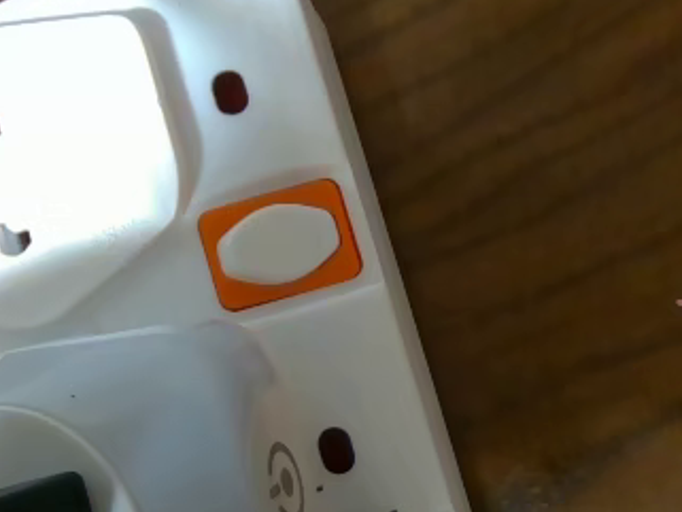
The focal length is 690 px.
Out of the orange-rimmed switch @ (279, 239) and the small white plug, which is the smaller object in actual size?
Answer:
The orange-rimmed switch.
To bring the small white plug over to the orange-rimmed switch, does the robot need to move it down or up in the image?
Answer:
Down.
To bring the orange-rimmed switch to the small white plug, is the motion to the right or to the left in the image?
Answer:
Left.
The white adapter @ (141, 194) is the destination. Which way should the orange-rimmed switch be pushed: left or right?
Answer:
Left.
